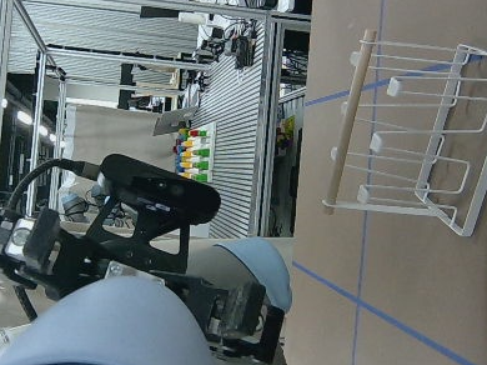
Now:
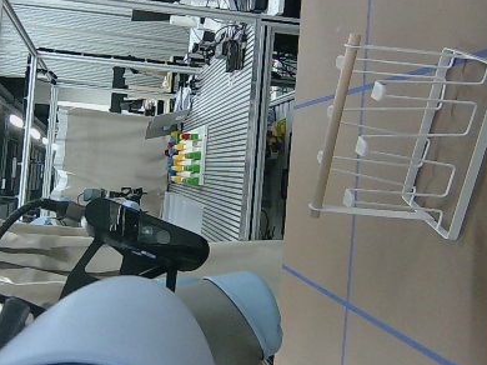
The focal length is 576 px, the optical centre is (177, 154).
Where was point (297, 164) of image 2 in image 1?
[308, 161]
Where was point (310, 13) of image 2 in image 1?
[321, 9]
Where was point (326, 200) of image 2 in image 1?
[339, 196]
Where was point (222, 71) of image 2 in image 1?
[232, 68]
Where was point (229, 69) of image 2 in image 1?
[238, 66]
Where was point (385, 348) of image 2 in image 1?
[397, 344]
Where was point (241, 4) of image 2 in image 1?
[251, 0]
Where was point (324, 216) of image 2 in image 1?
[336, 213]
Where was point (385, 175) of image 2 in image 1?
[397, 172]
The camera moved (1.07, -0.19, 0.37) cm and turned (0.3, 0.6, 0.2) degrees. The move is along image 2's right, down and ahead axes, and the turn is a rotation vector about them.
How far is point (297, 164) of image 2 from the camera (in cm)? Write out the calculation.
Same point in image 1: (308, 161)
Lens distortion: small
Corrected for the turn = (308, 161) rotated by (-0.3, -0.6, -0.2) degrees = (302, 164)
Shift in x = 302 − 297 = 5 px, too small to triangulate
Depth by eye ≈ 138.9 cm
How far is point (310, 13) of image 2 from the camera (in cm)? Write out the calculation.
Same point in image 1: (321, 9)
Lens distortion: small
Corrected for the turn = (321, 9) rotated by (-0.3, -0.6, -0.2) degrees = (314, 12)
Shift in x = 314 − 310 = 4 px, too small to triangulate
Depth by eye ≈ 139.0 cm
